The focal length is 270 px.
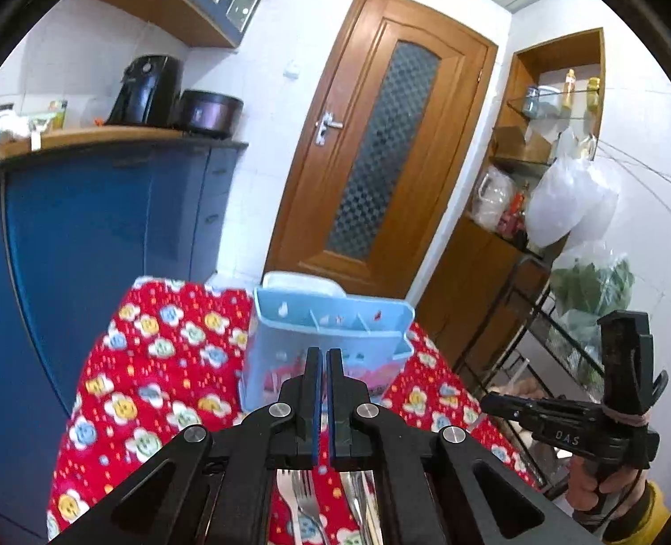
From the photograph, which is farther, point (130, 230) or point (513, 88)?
point (513, 88)

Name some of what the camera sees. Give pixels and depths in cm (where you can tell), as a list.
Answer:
- wooden door (377, 149): 130.3 cm
- utensil holder (327, 330)

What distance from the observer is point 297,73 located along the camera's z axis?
112.5 centimetres

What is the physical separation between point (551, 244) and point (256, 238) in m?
1.396

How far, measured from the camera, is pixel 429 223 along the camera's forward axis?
1.471m

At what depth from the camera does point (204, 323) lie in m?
0.376

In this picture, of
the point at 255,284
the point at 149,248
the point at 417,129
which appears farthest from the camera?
the point at 255,284

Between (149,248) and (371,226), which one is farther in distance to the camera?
(371,226)

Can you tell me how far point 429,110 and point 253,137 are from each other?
93.6 centimetres

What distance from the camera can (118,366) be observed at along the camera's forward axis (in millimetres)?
242

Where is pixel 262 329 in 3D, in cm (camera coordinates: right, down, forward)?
(-6.2, 4.8, 22.4)

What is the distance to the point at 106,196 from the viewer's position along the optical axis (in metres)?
0.429

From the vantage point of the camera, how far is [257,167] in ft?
4.367

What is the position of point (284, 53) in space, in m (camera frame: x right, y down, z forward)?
(-0.252, -1.141, 1.070)

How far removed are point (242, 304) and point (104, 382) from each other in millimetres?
267

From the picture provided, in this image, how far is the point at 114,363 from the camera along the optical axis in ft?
0.796

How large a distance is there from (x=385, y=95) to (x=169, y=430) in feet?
4.934

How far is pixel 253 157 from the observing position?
1.308m
